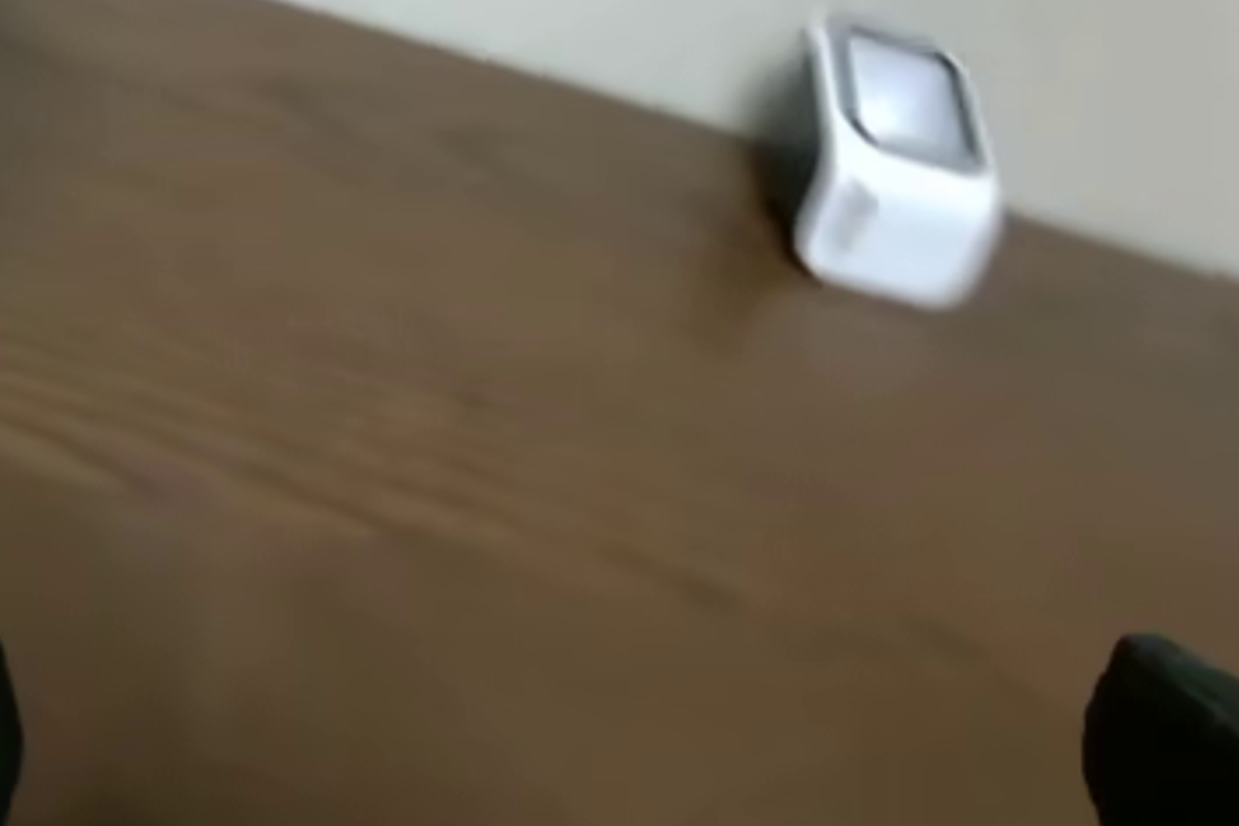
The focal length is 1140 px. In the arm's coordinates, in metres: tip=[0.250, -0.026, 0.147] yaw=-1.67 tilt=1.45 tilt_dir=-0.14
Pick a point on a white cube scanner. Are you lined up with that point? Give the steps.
White cube scanner: at (880, 155)
Going straight down, the gripper lands: below the image
Gap right in the image ~ 0.180 m
Gap up in the image ~ 0.384 m
Image right, in the arm's axes = (cos(yaw), sin(yaw)) = (cos(-1.67), sin(-1.67)) = (-0.099, -0.995)
Image up, in the arm's axes = (-sin(yaw), cos(yaw)) = (0.995, -0.099)
Move = gap right * image right + gap up * image up = 0.180 * (-0.099, -0.995) + 0.384 * (0.995, -0.099) = (0.364, -0.217) m
Goal = tip + move = (0.250, -0.026) + (0.364, -0.217) = (0.614, -0.243) m
Distance to move = sqrt(0.364**2 + (-0.217)**2) = 0.424 m
Lined up (within 0.02 m)? 0.424 >= 0.02, so no
